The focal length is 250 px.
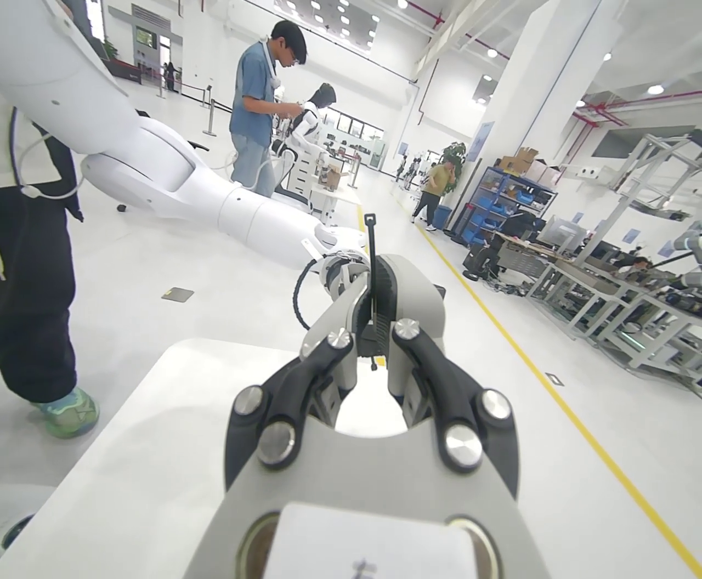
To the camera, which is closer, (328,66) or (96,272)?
(96,272)

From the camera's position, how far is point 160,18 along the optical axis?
4.855 m

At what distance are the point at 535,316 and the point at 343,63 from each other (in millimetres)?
6971

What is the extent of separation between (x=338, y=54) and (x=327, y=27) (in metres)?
0.564

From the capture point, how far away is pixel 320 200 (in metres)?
3.316

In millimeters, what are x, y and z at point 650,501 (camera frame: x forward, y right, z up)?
(1373, 1593, -1322)

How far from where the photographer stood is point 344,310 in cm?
10.0

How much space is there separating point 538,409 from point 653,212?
3.321m

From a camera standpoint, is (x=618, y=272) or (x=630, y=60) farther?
(x=630, y=60)

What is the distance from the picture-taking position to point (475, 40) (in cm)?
569.1

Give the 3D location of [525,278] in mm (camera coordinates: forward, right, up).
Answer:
(4189, 2644, -140)

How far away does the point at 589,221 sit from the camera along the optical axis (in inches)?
182.39

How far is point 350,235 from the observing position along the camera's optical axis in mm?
397

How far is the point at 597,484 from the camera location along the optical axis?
1.364 meters

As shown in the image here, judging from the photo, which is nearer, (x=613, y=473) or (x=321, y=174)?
(x=613, y=473)

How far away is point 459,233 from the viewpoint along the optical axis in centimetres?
504.5

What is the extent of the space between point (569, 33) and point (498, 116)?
1353mm
